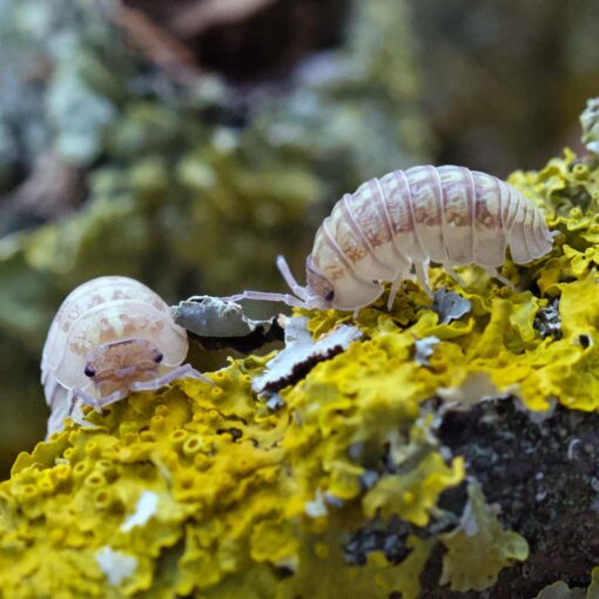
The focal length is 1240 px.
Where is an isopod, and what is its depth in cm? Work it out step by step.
Pixel: (412, 236)
Edges: (227, 297), (534, 206)
Size in the image = √((534 - 227)² + (297 - 206)²) = 320 px
Real size ≈ 1.3 cm
Distance from the camera = focal length × real size / size in the image = 1240 × 1.3 / 320 = 5.0 cm
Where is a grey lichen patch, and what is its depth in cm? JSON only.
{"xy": [224, 324], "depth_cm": 5.2}
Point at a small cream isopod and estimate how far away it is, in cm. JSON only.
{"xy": [110, 347], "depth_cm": 5.0}
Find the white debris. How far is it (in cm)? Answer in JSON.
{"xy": [302, 354], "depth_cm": 4.8}
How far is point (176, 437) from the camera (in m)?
0.046
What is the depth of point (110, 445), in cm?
4.7
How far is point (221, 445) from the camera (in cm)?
4.5
